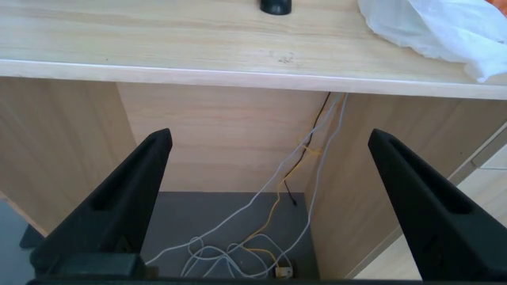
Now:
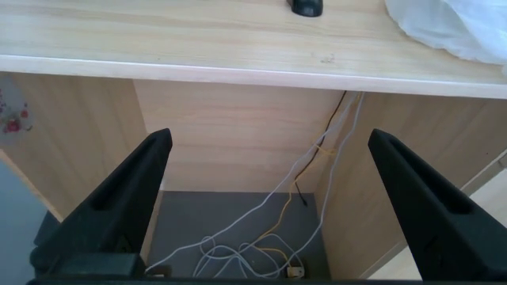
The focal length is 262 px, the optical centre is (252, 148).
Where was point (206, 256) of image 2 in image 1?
[194, 256]
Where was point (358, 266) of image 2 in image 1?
[344, 266]
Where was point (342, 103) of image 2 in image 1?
[327, 102]
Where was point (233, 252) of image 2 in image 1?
[221, 253]
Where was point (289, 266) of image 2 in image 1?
[277, 266]
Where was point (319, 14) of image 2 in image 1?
[288, 12]
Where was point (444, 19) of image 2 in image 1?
[408, 17]
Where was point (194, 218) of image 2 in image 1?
[182, 219]
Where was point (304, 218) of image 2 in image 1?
[293, 218]
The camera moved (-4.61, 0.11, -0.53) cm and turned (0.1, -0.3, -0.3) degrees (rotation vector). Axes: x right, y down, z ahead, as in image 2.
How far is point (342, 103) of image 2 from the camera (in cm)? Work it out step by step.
Same point in image 1: (327, 102)
Lens distortion: small
Without the rotation = (327, 102) rotated by (-0.1, 0.3, 0.3) degrees = (329, 103)
Shift in x = 329 − 342 = -13 px
Pixels from centre = 329 − 252 = 77 px
Depth = (focal length × move right − pixels from centre × move ahead) ÷ shift = (262 × (-4.61) − 77 × (-0.53)) ÷ (-13) = (-1207.82 − (-40.81)) ÷ (-13) = -1167.01 ÷ (-13) = 89.8 cm
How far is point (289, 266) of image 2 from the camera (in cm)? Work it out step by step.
Same point in image 1: (277, 266)
Lens distortion: small
Without the rotation = (277, 266) rotated by (-0.1, 0.3, 0.3) degrees = (278, 267)
Shift in x = 278 − 289 = -11 px
Pixels from centre = 278 − 252 = 26 px
Depth = (focal length × move right − pixels from centre × move ahead) ÷ shift = (262 × (-4.61) − 26 × (-0.53)) ÷ (-11) = (-1207.82 − (-13.78)) ÷ (-11) = -1194.04 ÷ (-11) = 108.5 cm
